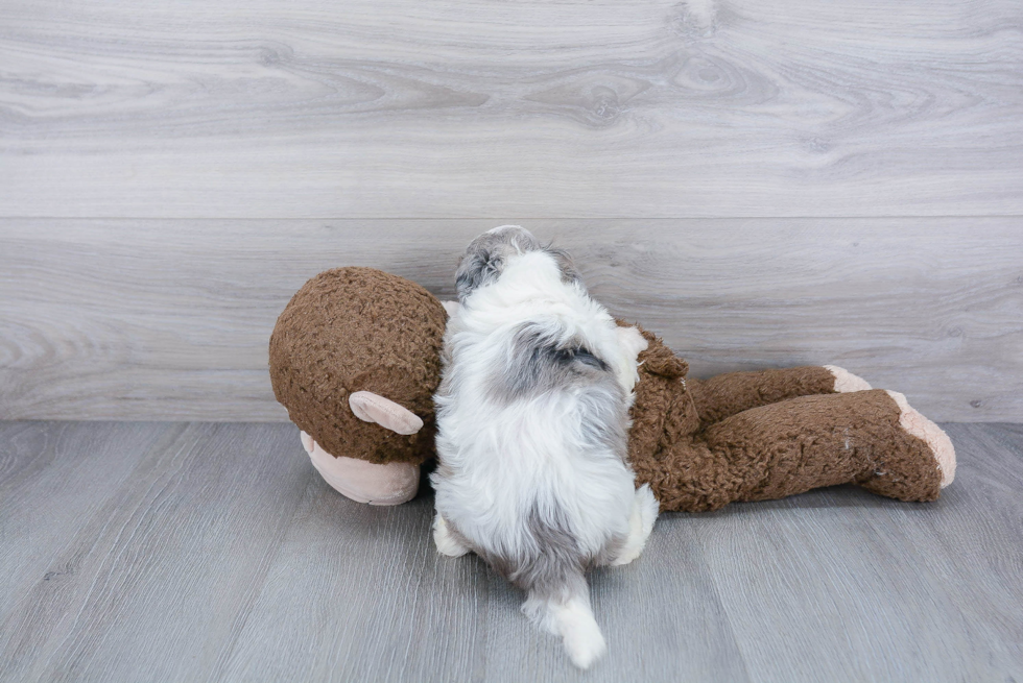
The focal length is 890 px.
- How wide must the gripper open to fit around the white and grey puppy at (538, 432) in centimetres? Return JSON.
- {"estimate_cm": 13.5}
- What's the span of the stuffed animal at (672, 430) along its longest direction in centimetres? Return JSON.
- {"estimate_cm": 55.1}
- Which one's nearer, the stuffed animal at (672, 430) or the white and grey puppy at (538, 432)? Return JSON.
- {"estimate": "white and grey puppy"}
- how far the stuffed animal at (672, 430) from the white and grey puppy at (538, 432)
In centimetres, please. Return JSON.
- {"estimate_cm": 16.3}
